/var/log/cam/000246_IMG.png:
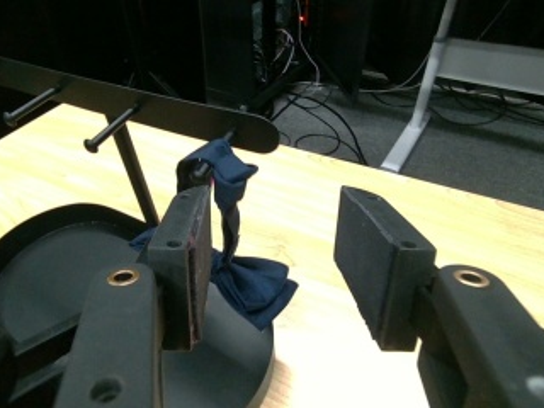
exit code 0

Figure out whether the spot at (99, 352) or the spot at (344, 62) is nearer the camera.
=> The spot at (99, 352).
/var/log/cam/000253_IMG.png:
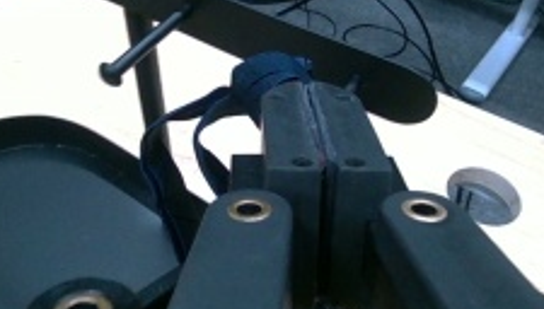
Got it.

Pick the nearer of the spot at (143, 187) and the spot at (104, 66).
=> The spot at (104, 66).
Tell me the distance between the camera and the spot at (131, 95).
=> 0.42 m.
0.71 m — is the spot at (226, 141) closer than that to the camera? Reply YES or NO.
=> YES.
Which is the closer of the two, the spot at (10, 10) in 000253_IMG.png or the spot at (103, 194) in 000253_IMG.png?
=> The spot at (103, 194) in 000253_IMG.png.
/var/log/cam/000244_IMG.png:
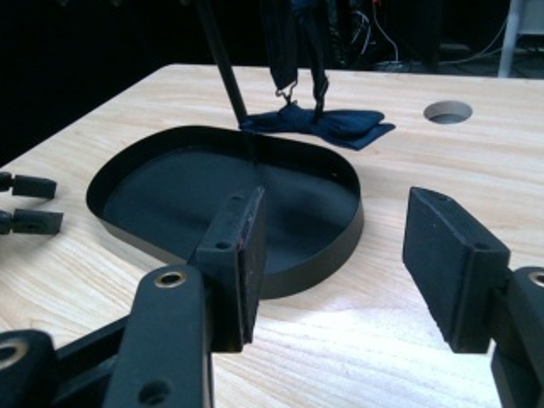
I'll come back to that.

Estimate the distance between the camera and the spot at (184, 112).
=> 0.55 m.
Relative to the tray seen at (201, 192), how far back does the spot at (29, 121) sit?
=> 0.67 m.
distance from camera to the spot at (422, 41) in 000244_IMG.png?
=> 1.57 m.
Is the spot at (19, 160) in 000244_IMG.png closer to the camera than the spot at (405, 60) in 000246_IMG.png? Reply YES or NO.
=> YES.
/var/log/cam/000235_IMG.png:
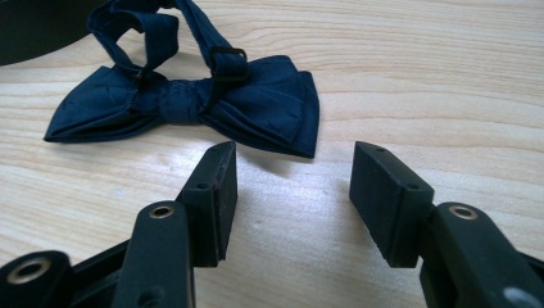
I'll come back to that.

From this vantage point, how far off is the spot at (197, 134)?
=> 0.13 m.
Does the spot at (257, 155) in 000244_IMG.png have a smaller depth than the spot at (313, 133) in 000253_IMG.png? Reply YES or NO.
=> NO.
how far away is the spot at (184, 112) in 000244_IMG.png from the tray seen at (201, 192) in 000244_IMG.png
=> 0.21 m.
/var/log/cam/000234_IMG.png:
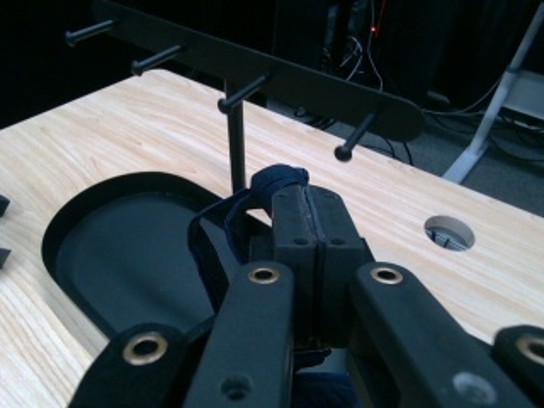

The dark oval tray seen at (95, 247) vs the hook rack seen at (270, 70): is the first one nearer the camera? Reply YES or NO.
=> NO.
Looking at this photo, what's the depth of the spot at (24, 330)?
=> 0.29 m.
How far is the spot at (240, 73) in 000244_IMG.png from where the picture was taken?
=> 0.61 m.
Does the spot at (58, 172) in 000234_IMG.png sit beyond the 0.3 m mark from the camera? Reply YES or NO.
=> YES.
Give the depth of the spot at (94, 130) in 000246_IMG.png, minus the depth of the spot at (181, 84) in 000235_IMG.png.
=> 0.43 m.
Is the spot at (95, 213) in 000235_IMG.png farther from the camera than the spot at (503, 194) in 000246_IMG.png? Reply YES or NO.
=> NO.
